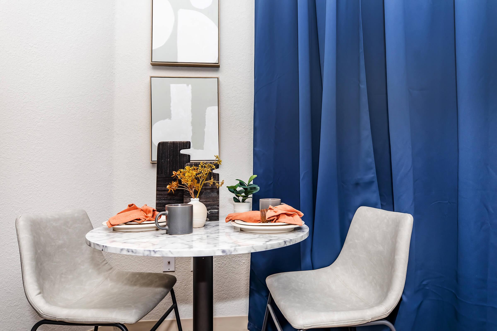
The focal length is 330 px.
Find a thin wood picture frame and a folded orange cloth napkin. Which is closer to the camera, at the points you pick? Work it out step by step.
Thin wood picture frame: pixel (176, 139), depth ≈ 193.7 cm
Folded orange cloth napkin: pixel (270, 215), depth ≈ 123.2 cm
Comparison: 123.2 < 193.7
Closer to the camera: folded orange cloth napkin
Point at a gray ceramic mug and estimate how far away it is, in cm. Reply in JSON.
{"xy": [177, 219], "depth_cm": 115.7}
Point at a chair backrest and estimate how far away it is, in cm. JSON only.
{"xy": [375, 255], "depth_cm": 135.9}
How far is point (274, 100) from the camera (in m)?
1.821
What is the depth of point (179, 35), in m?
1.950
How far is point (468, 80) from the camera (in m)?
1.440
